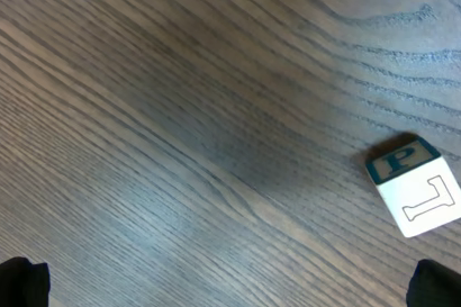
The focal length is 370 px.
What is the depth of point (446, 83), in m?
0.17
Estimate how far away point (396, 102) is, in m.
0.18
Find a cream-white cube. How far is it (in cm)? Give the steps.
Pixel: (418, 188)
Opposite edges: (398, 149), (438, 226)
Size in the image = sqrt((438 - 398)**2 + (226 - 149)**2) = 87 px
Actual size ~ 3.8 cm
Distance from the camera = focal length * actual size / size in the image = 370 * 3.8 / 87 = 16.2 cm
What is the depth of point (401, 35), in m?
0.17
